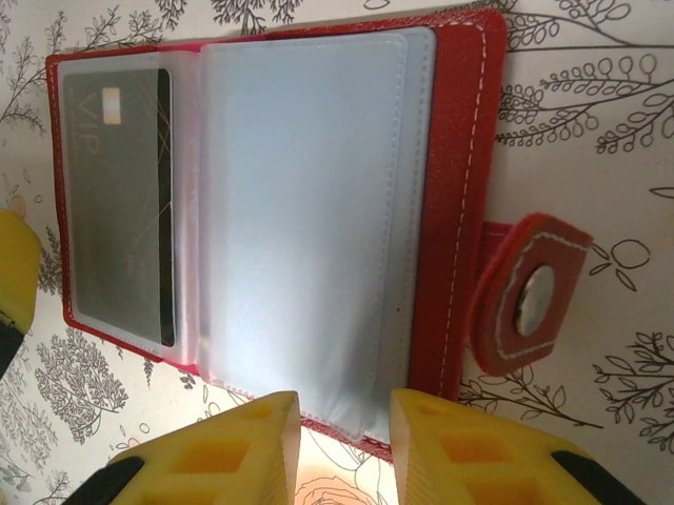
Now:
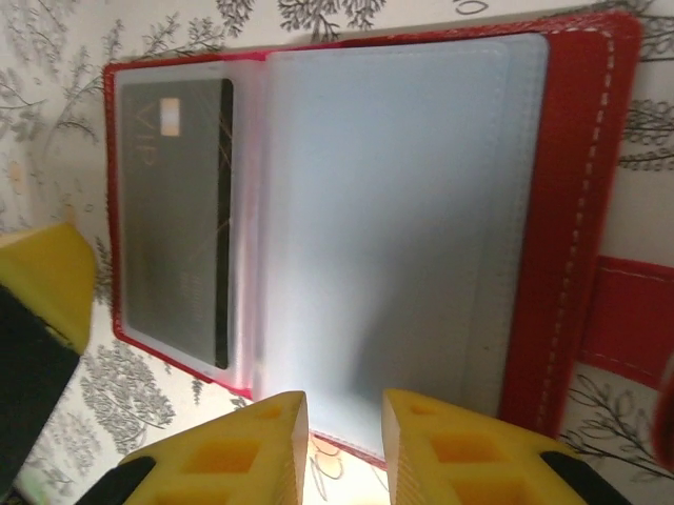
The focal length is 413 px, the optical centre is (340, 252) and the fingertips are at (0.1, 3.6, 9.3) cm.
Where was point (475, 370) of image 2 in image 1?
[389, 331]
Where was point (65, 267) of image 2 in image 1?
[9, 249]
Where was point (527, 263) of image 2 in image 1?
[425, 231]
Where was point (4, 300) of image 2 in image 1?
out of view
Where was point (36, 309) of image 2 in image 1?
out of view
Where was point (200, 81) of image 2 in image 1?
[138, 71]
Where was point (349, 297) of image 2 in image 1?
[282, 272]
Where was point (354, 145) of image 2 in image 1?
[279, 130]
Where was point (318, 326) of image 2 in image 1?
[256, 301]
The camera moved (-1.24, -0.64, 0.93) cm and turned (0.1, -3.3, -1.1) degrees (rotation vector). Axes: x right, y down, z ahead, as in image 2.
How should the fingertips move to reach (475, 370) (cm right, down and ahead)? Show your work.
In image 1: (389, 331)
Lens distortion: small
Corrected for the turn = (389, 331) rotated by (-0.1, 3.3, 1.1) degrees = (412, 334)
Disparity in x = 412 - 475 = -63 px
Pixels from centre = 412 - 340 = 72 px
Depth = (focal length × move right - pixels from centre × move ahead) / disparity = (413 × (-1.24) - 72 × 0.93) / (-63) = (-512.12 - 66.96) / (-63) = -579.08 / (-63) = 9.2 cm
Right of the camera = (x - centre x) × depth / focal length = (475 - 340) × 9.2 / 413 = 3.0 cm
Down from the camera = (y - centre y) × depth / focal length = (370 - 252) × 9.2 / 413 = 2.6 cm
Offset = (right, down, depth) - fingertips = (3.0, 2.6, 9.2) - (0.1, 3.6, 9.3) = (2.9, -1.0, -0.1) cm
Would closing now pinch that exact spot? maybe
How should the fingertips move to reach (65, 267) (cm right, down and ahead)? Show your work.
In image 1: (9, 249)
Lens distortion: small
Corrected for the turn = (9, 249) rotated by (-0.1, 3.3, 1.1) degrees = (46, 244)
Disparity in y = 244 - 267 = -23 px
Pixels from centre = 244 - 252 = -8 px
Depth = (focal length × move down - pixels from centre × move ahead) / disparity = (413 × (-0.64) - (-8) × 0.93) / (-23) = (-264.32 - (-7.44)) / (-23) = -256.88 / (-23) = 11.2 cm
Right of the camera = (x - centre x) × depth / focal length = (65 - 340) × 11.2 / 413 = -7.5 cm
Down from the camera = (y - centre y) × depth / focal length = (267 - 252) × 11.2 / 413 = 0.4 cm
Offset = (right, down, depth) - fingertips = (-7.5, 0.4, 11.2) - (0.1, 3.6, 9.3) = (-7.6, -3.2, 1.9) cm
Would closing now pinch that exact spot? no
